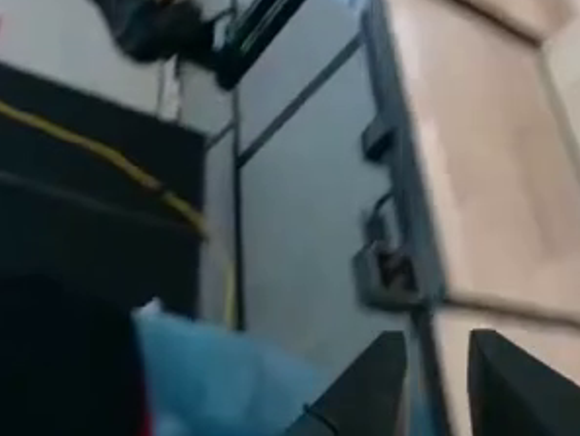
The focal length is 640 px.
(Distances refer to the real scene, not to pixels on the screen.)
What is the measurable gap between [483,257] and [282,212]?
2.207m

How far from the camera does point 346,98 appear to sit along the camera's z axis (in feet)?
7.443

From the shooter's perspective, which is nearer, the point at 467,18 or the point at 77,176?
the point at 467,18

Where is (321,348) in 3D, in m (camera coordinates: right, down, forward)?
(0.104, 0.418, 2.004)

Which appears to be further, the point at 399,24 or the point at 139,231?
the point at 139,231

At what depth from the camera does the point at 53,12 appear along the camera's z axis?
3.340 meters

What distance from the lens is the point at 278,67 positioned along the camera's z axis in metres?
2.790

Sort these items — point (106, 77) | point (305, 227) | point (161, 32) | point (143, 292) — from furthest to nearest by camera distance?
point (106, 77) > point (143, 292) > point (305, 227) > point (161, 32)

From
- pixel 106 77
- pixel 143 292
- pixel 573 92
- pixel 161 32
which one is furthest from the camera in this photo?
pixel 106 77

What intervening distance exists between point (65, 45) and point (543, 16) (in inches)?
125.07

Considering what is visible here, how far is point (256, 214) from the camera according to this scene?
2.611 meters

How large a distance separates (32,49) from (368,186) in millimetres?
1974

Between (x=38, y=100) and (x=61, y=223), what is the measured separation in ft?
1.734

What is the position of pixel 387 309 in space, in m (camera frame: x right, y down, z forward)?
(0.073, 0.068, 0.458)

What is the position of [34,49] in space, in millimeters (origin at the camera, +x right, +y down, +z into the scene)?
(-1184, -784, 3175)

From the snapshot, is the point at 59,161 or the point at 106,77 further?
the point at 106,77

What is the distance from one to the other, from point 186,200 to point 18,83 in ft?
2.522

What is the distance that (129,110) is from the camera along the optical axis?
2.833 m

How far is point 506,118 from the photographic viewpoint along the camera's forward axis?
0.324 m

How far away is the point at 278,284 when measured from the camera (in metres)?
2.332

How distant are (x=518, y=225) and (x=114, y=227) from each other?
2.399 m

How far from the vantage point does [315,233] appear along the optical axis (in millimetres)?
2203

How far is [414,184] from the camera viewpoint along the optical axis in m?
0.244
